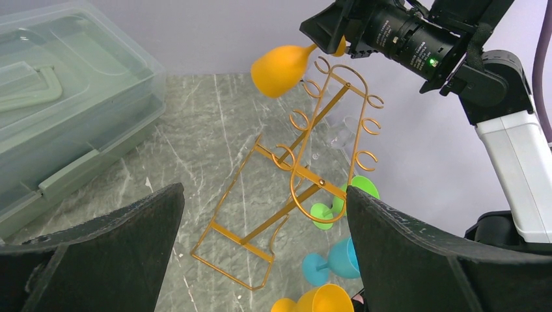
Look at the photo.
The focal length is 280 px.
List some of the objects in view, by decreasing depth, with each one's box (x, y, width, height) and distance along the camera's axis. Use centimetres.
- blue plastic goblet: [302, 237, 58, 50]; 54.3 cm
- clear plastic storage box: [0, 2, 165, 235]; 38.6 cm

